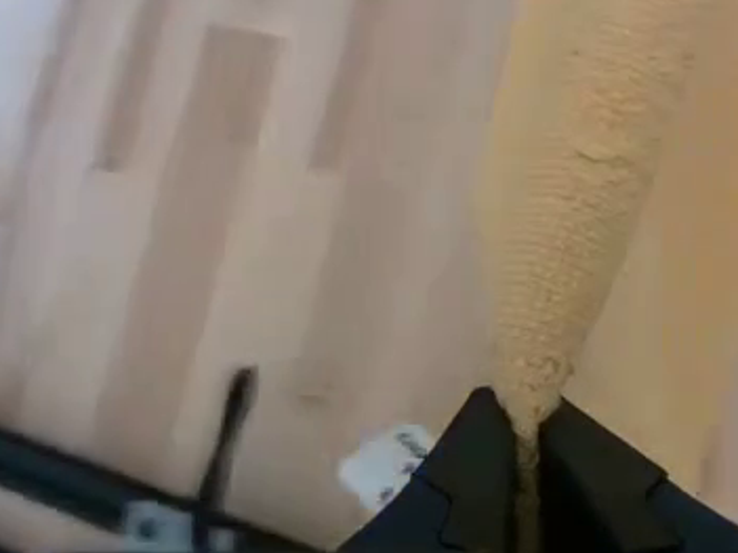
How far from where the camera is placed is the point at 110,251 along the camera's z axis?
0.352 metres

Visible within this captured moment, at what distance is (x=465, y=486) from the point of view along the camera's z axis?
70 mm

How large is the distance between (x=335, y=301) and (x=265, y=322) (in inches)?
1.37

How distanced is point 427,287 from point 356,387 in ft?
0.181

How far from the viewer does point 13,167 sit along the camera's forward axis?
14.71 inches

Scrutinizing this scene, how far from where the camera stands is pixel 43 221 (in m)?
0.365

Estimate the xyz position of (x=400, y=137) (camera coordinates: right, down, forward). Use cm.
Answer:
(1.5, -6.1, 30.4)

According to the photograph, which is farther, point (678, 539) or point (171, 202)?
point (171, 202)

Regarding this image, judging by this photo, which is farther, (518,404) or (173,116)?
(173,116)

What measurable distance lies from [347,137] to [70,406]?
0.634ft

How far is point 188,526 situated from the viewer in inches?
11.72

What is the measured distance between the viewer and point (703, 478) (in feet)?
0.824

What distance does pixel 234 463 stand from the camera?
313 millimetres

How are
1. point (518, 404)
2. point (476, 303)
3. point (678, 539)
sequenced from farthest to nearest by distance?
point (476, 303)
point (518, 404)
point (678, 539)

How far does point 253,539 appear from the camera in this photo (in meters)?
0.294

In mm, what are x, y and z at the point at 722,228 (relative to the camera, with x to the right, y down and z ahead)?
(137, -19, 253)

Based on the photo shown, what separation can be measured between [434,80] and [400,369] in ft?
0.418

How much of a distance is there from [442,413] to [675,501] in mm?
228

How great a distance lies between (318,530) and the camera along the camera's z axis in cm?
29.6

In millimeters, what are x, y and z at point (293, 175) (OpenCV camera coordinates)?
(-34, -46, 317)

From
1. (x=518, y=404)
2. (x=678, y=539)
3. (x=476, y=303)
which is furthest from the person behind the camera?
(x=476, y=303)

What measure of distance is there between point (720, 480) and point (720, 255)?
0.088 meters

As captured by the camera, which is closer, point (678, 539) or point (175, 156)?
point (678, 539)
